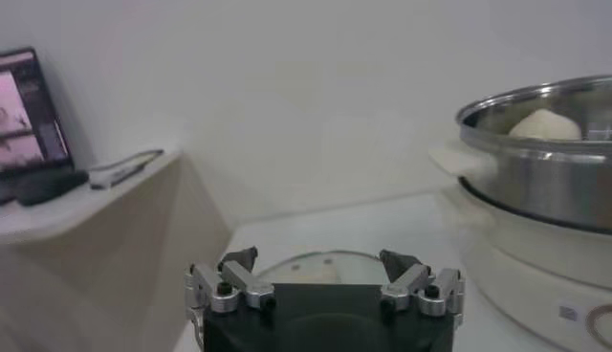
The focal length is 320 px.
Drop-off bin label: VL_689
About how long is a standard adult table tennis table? A standard table tennis table is about 2.74 metres long.
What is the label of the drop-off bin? VL_689
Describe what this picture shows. A black gripper with metal linkages faces a white surface holding a round clear glass item, with a metal and white pot on the right and a shelf with a lit screen on the left.
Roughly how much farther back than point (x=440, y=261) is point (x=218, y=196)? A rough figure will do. roughly 249 mm
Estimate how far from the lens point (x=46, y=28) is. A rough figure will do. roughly 619 mm
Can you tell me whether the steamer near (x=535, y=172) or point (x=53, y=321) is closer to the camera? the steamer near (x=535, y=172)
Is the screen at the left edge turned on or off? Turned on
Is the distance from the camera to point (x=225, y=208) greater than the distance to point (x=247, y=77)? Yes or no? yes
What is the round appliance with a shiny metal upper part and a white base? An electric steamer
